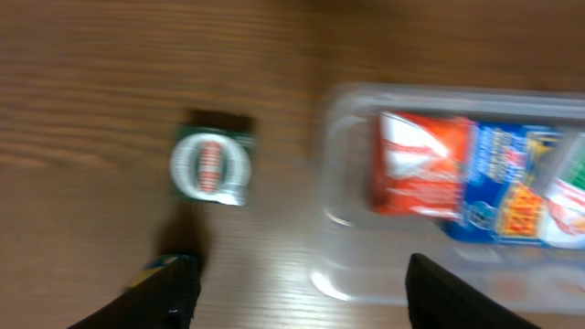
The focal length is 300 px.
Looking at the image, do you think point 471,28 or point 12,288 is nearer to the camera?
point 471,28

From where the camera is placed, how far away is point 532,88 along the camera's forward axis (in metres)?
0.267

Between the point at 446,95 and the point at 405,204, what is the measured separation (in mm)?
110

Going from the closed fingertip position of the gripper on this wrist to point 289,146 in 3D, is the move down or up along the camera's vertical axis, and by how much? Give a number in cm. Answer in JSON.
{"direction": "up", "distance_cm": 5.1}

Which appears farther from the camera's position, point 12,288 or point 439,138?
point 12,288

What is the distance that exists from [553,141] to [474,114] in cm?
6.1

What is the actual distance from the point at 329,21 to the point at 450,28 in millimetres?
107

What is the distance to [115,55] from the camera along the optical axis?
0.256m

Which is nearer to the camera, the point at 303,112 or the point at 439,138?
the point at 439,138

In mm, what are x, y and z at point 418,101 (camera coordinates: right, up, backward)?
(111, 57, -267)

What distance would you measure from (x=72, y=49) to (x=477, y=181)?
0.362 metres

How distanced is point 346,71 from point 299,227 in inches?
5.85

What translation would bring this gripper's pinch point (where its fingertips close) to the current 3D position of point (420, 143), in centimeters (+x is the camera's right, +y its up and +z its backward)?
(9.8, 5.1, -13.3)

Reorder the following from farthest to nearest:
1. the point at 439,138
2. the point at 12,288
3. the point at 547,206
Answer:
the point at 12,288, the point at 547,206, the point at 439,138

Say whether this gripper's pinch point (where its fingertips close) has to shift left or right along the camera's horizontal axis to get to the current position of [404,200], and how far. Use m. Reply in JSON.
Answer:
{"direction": "right", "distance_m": 0.088}

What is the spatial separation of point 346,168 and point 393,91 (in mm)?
80

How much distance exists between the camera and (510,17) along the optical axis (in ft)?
0.848

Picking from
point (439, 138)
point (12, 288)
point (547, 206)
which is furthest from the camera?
point (12, 288)

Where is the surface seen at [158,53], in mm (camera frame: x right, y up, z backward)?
(-119, 97, -257)

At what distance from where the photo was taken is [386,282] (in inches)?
11.48

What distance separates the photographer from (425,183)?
23.4 cm

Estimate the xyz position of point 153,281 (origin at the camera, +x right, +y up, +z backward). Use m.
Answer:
(-0.035, -0.029, -0.073)

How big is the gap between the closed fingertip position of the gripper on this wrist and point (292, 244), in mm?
193

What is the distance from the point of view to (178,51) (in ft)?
0.842

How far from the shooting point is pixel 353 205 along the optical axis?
279mm

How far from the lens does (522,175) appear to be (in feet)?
0.792

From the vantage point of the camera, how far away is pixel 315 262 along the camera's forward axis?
0.941 ft
